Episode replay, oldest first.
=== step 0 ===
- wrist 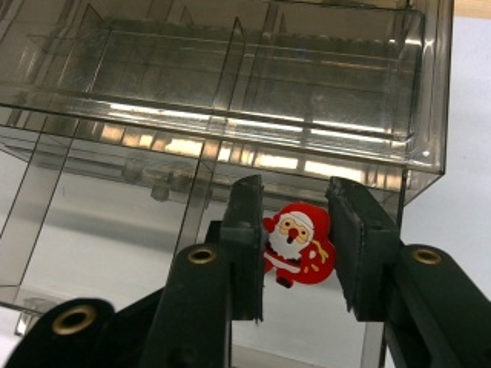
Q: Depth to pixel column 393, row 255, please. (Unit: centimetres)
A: 7.3
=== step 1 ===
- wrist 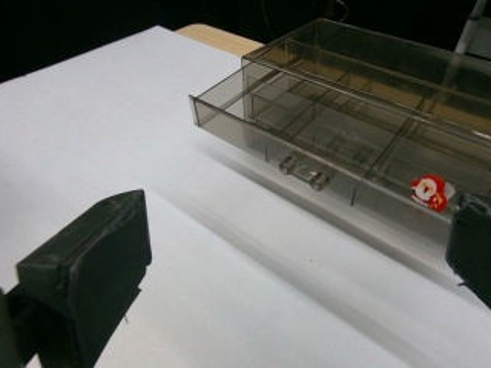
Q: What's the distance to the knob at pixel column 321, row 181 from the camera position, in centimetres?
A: 21.8
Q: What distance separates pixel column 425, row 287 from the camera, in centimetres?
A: 24.6
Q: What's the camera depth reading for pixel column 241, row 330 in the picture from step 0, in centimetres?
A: 19.1
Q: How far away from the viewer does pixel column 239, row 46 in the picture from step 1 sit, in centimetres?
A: 60.0
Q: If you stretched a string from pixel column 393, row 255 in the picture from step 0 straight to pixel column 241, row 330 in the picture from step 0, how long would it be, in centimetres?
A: 14.0
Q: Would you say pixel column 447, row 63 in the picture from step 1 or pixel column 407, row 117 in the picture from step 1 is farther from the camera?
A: pixel column 447, row 63 in the picture from step 1
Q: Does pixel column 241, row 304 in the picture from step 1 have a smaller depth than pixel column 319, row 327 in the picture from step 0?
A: Nope
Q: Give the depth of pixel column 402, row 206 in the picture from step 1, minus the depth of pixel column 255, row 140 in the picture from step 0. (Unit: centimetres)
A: 7.6
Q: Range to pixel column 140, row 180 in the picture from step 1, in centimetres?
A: 34.3
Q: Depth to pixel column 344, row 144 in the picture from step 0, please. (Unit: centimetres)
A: 10.5
